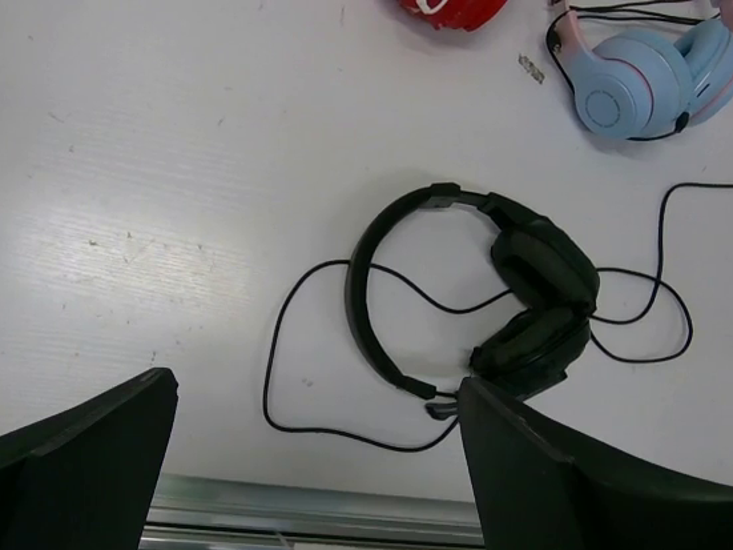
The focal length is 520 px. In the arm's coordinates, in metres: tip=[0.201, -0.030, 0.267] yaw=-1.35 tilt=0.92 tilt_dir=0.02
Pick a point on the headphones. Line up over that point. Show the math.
Headphones: at (641, 85)
Where the gripper would land: (246, 349)
Gap right in the image ~ 0.297 m
Gap up in the image ~ 0.206 m
Image right, in the arm's axes = (cos(yaw), sin(yaw)) = (cos(-1.35), sin(-1.35)) = (0.219, -0.976)
Image up, in the arm's axes = (-sin(yaw), cos(yaw)) = (0.976, 0.219)
Move = gap right * image right + gap up * image up = 0.297 * (0.219, -0.976) + 0.206 * (0.976, 0.219) = (0.266, -0.245) m
Goal = tip + move = (0.201, -0.030) + (0.266, -0.245) = (0.467, -0.275) m
Distance to move = sqrt(0.266**2 + (-0.245)**2) = 0.362 m
Lined up to begin with (within 0.02 m)? 0.362 >= 0.02, so no
